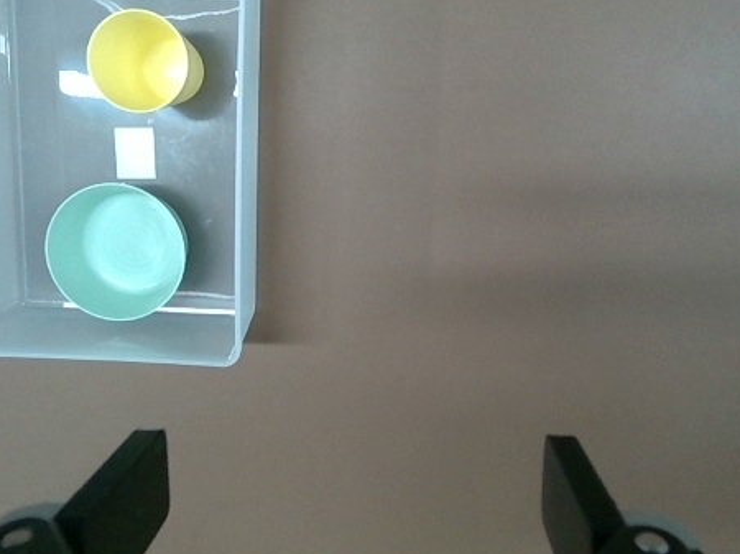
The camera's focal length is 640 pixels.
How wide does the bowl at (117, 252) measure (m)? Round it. approximately 0.12 metres
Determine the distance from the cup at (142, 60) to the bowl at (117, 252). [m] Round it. approximately 0.18 metres
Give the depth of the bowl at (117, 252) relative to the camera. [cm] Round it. approximately 58 centimetres
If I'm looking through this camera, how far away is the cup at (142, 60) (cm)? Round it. approximately 55 centimetres
